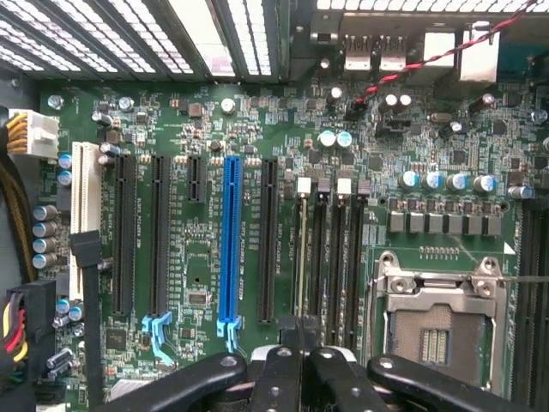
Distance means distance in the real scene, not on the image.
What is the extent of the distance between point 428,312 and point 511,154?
9.9 cm

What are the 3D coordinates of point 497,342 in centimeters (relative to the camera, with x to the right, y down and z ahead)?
(12.5, 7.4, 18.7)

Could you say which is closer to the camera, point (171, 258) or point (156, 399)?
point (156, 399)

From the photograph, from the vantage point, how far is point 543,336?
186mm

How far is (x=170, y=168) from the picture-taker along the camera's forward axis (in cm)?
19.1

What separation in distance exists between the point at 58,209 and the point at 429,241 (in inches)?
8.33

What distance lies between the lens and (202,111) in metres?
0.191

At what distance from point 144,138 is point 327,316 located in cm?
14.5

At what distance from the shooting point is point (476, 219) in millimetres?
181

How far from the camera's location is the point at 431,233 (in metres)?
0.189

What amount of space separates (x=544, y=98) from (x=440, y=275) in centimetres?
11.4

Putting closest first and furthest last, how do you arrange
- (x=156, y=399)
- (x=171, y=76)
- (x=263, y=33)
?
(x=156, y=399) < (x=263, y=33) < (x=171, y=76)

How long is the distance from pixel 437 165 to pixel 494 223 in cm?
4.3

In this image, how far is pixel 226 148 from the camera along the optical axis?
0.192 meters

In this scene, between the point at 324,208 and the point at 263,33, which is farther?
the point at 324,208

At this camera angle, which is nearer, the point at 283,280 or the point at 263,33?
the point at 263,33

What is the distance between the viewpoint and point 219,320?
18.5 cm

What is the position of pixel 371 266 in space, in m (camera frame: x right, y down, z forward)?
(0.055, 0.032, 0.190)

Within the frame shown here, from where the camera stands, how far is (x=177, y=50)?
0.496ft

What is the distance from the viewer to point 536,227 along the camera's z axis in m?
0.184

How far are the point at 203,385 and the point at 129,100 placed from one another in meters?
0.163

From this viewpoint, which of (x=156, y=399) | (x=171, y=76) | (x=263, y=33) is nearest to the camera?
(x=156, y=399)

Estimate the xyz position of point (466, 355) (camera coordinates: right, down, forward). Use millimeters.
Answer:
(108, 81, 187)
